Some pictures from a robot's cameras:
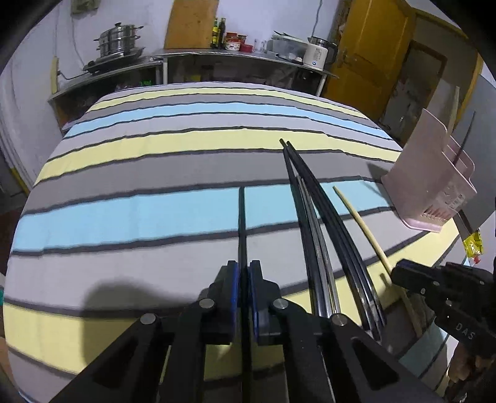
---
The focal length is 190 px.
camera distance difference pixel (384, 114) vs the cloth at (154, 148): 215.8 cm
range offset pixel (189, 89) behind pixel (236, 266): 21.2 cm
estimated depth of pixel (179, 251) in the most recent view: 12.9 cm
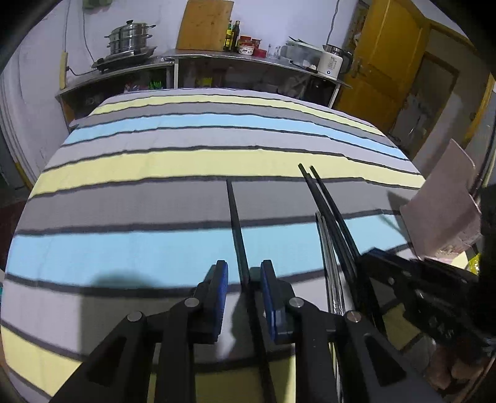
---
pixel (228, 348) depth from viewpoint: 9.7 cm
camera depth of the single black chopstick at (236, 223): 15.2 cm
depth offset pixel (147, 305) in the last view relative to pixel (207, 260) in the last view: -2.8 cm
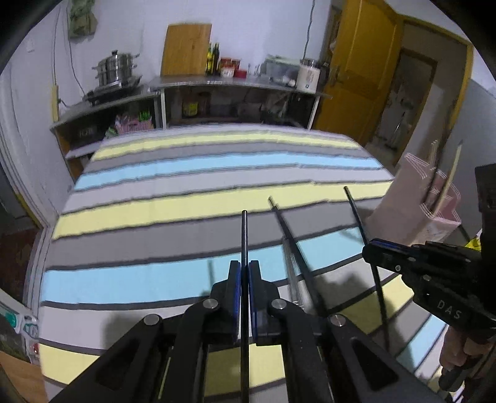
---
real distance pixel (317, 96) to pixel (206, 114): 82.0 cm
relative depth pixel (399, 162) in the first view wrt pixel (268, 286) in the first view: 10.6 cm
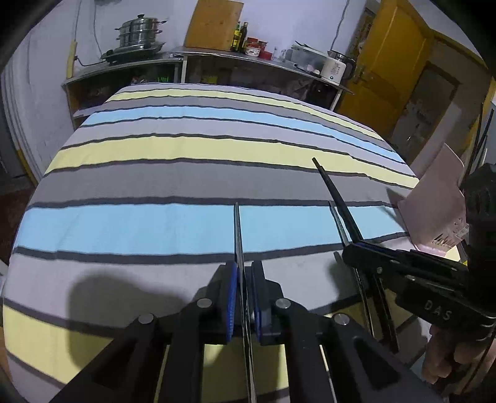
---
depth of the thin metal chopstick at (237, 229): 14.9 cm
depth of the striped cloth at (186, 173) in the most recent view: 17.1 cm
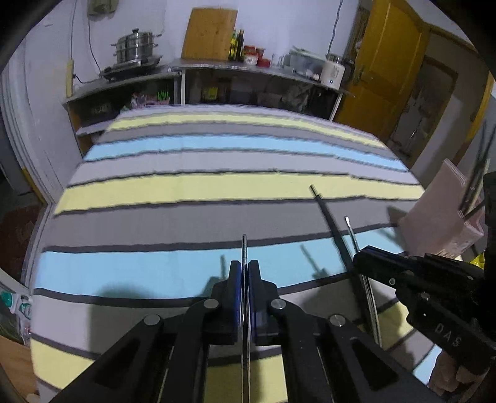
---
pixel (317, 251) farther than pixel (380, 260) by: 7.4 cm
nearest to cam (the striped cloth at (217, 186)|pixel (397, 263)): pixel (397, 263)
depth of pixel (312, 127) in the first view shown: 28.4 cm
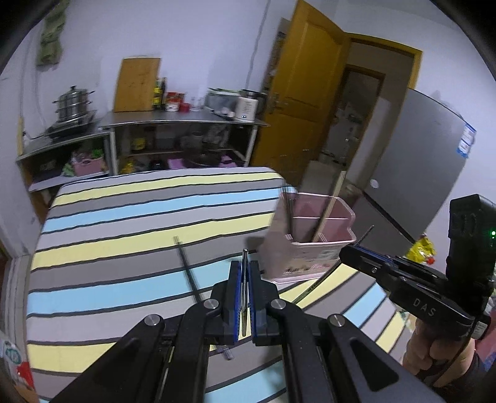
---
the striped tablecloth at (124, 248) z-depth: 31.1 cm
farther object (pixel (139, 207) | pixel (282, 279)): pixel (139, 207)
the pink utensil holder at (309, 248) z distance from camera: 28.7 cm
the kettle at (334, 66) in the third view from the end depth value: 82.0 cm
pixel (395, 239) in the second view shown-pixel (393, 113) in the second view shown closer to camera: pixel (395, 239) in the second view shown
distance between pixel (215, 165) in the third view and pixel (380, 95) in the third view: 196.5 cm
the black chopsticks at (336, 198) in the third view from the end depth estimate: 20.0 cm
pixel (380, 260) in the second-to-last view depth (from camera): 11.3 cm
